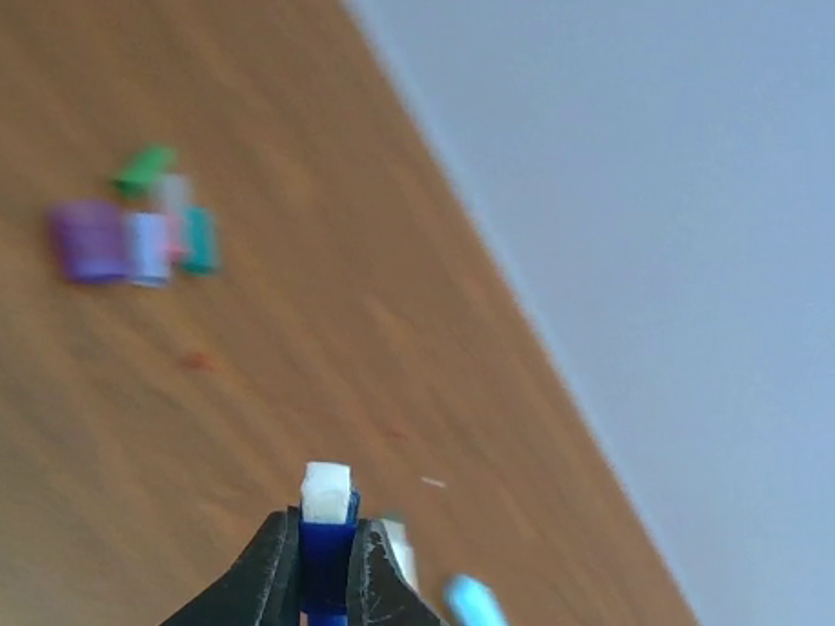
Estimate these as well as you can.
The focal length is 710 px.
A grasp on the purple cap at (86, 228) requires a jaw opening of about 1.1 in.
